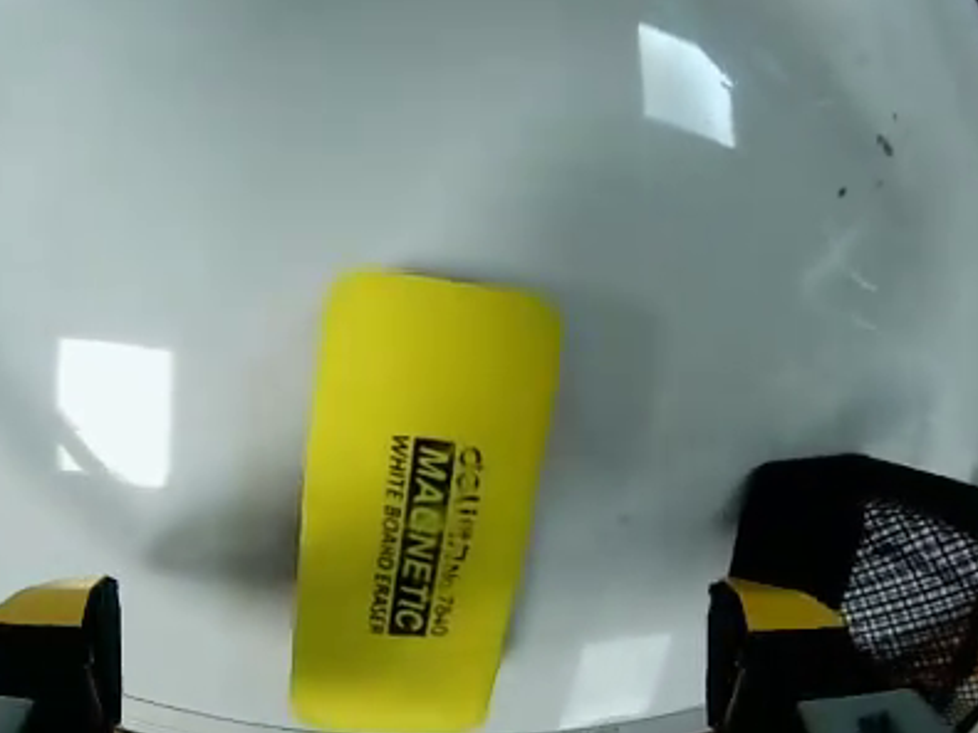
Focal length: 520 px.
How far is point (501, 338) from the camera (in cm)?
10.3
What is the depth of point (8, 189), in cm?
11.4
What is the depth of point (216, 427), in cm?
12.4
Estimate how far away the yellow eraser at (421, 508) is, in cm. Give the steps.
Real size: about 4.8 cm
Opposite edges: (303, 493), (532, 523)
Size in the image = sqrt((532 - 303)^2 + (523 - 493)^2) = 231 px
Depth = focal length * real size / size in the image = 520 * 4.8 / 231 = 10.8 cm
